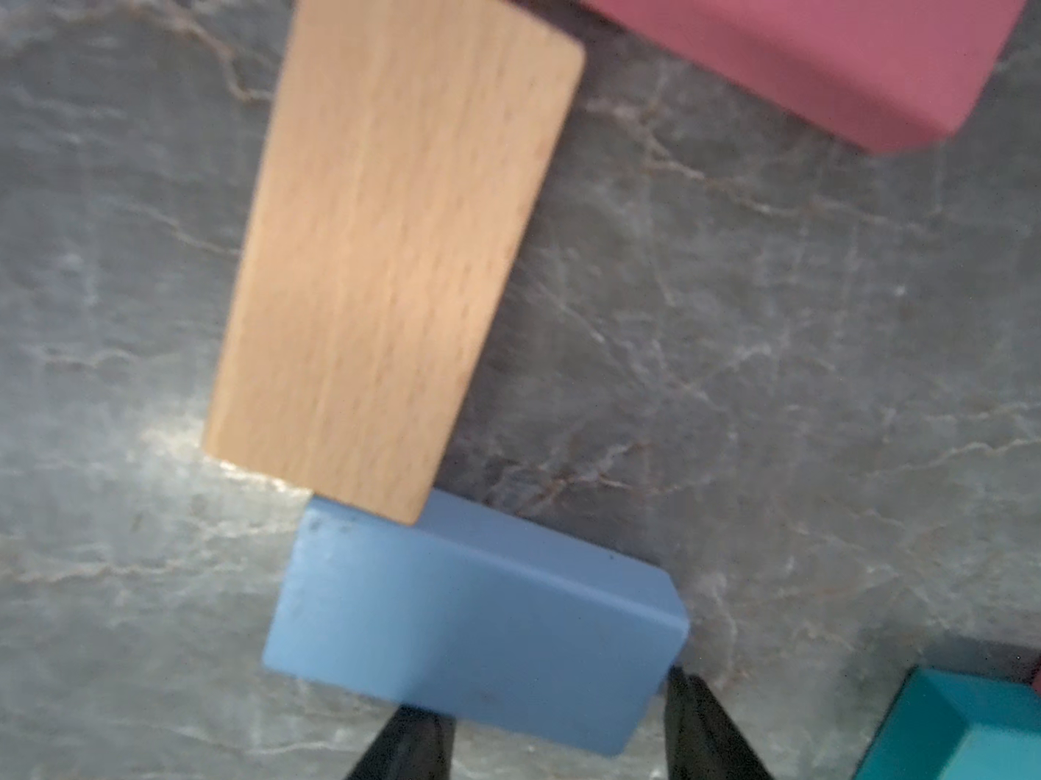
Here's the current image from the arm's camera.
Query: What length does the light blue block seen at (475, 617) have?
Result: 60 millimetres
